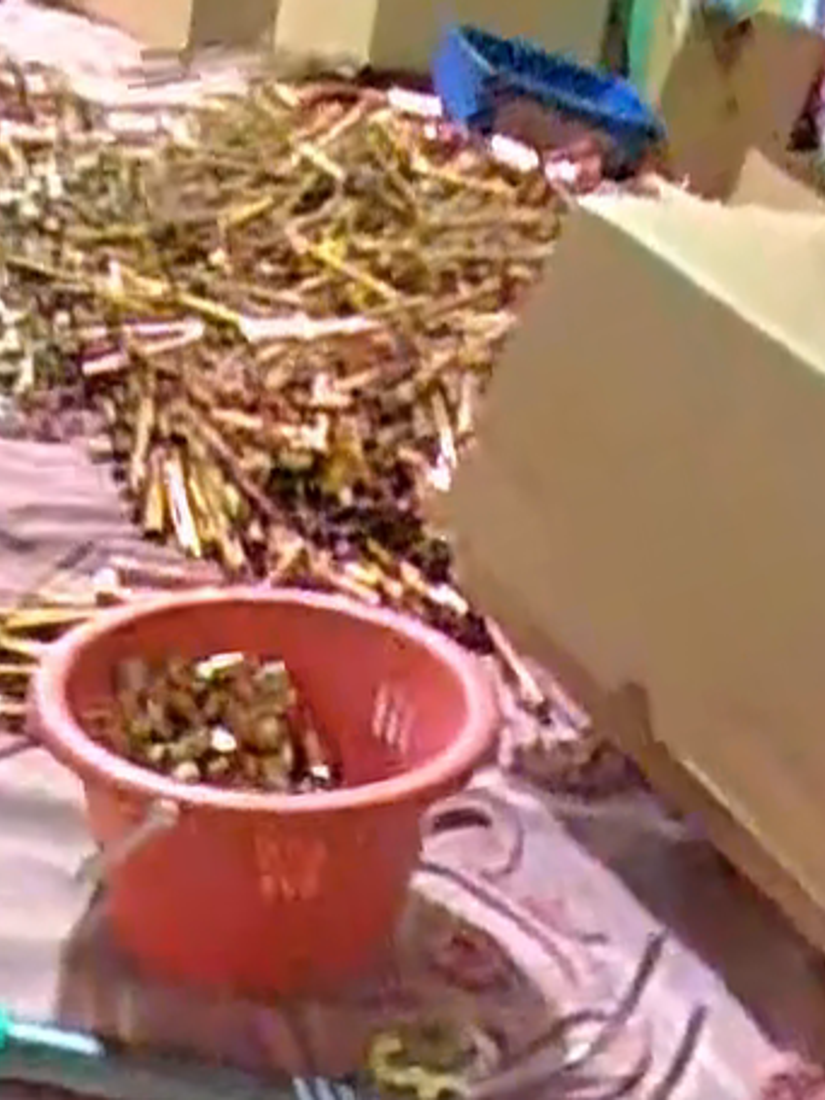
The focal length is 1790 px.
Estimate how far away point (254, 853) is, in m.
0.67
